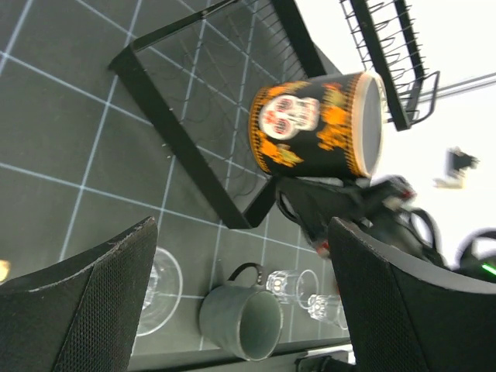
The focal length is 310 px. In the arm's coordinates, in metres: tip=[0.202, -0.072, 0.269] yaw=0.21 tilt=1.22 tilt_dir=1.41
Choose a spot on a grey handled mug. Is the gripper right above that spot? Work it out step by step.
Grey handled mug: pixel (235, 318)
Where the gripper would land: (73, 235)
Gap right in the picture ≈ 0.170 m
Gap up in the picture ≈ -0.099 m
Picture right, in the arm's axes = (cos(yaw), sin(yaw)) = (cos(0.21), sin(0.21)) = (0.978, 0.208)
Picture up, in the arm's axes = (-sin(yaw), cos(yaw)) = (-0.208, 0.978)
Move = gap right · picture right + gap up · picture up = 0.170 · (0.978, 0.208) + (-0.099) · (-0.208, 0.978) = (0.187, -0.061) m
New position = tip + move = (0.202, -0.072) + (0.187, -0.061) = (0.389, -0.133) m
Length of the move = √(0.187² + (-0.061)²) = 0.197 m
Lined up (within 0.02 m)? 0.197 ≥ 0.02, so no
